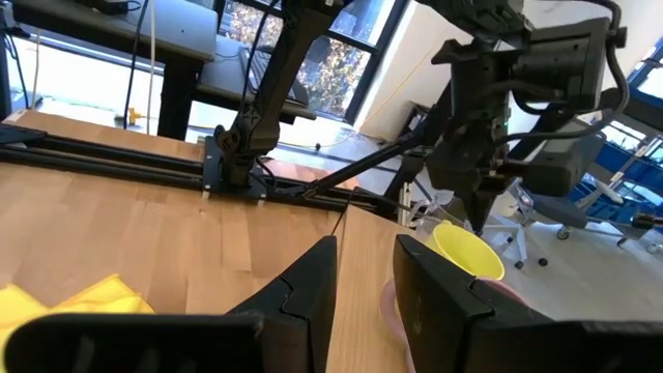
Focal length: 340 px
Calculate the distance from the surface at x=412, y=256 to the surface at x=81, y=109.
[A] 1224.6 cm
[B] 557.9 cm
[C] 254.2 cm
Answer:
[C]
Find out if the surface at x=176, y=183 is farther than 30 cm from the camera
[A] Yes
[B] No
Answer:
[A]
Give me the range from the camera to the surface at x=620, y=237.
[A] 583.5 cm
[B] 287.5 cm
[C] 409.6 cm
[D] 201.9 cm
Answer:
[C]
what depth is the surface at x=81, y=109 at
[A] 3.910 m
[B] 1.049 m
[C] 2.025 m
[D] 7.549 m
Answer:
[C]
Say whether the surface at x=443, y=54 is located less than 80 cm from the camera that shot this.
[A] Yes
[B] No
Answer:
[A]
